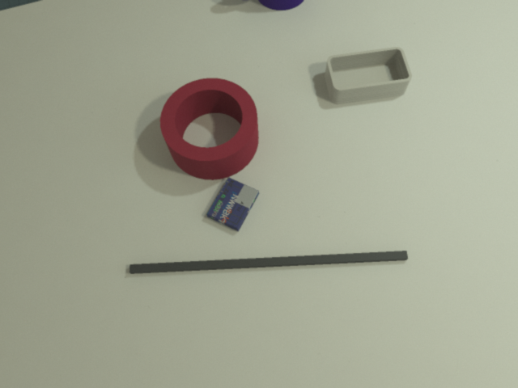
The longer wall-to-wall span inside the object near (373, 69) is 8.9 cm.
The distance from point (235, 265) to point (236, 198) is 7.6 cm.
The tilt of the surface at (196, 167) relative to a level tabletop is 90°.
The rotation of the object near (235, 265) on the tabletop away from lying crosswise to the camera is 2°.
